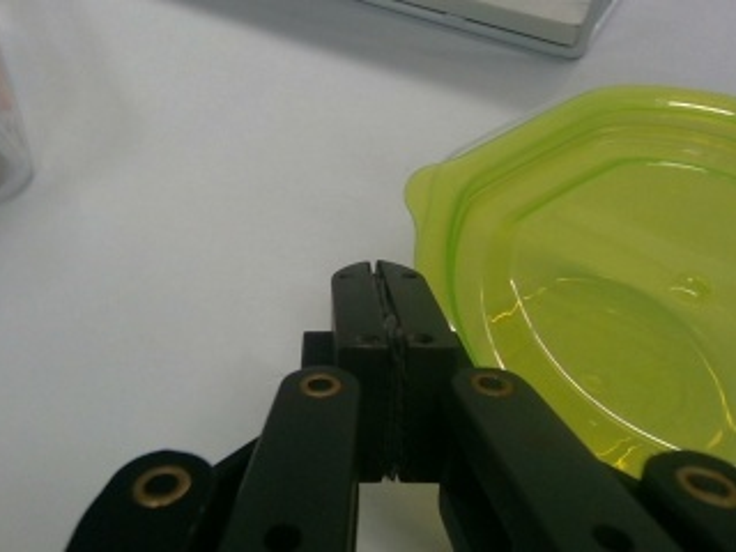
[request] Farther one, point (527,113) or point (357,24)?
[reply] Point (357,24), I'd say.
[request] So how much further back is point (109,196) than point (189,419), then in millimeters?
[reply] 50 millimeters.
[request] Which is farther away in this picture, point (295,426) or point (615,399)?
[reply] Point (615,399), I'd say.
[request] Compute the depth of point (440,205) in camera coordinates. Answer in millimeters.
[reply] 181 millimeters or so.
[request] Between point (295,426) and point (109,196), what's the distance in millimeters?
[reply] Straight line: 185 millimeters.
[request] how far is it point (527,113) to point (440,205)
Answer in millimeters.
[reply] It's about 64 millimeters.
